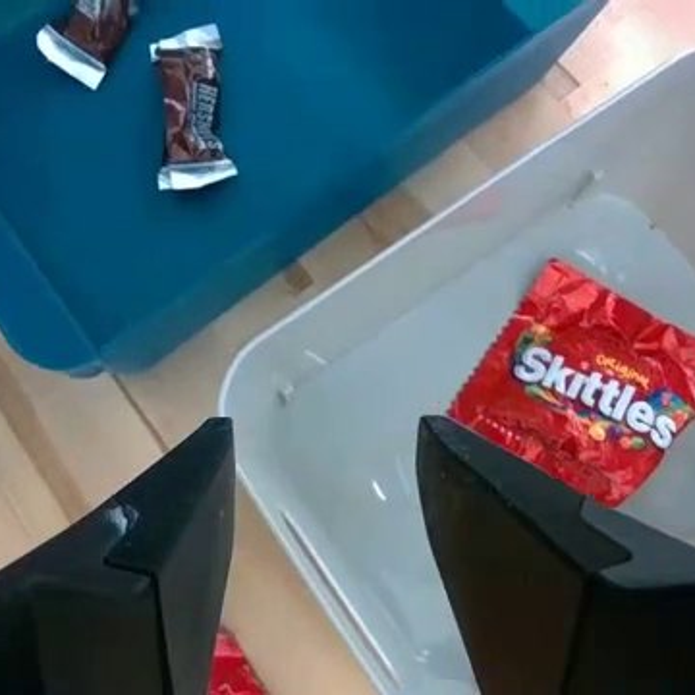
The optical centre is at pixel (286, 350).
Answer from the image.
Q1. If the gripper's fingertips are the origin and the axes are the camera's (x right, y forward, z up), what are the red candy packet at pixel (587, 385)'s coordinates in centimetres?
A1. (9.8, 11.4, 0.4)

Q2. In centimetres, what are the coordinates of the dark brown candy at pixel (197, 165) in a camera-aligned frame (x right, y forward, z up) whose origin is the gripper's fingertip point?
A2. (-4.4, 14.1, 8.9)

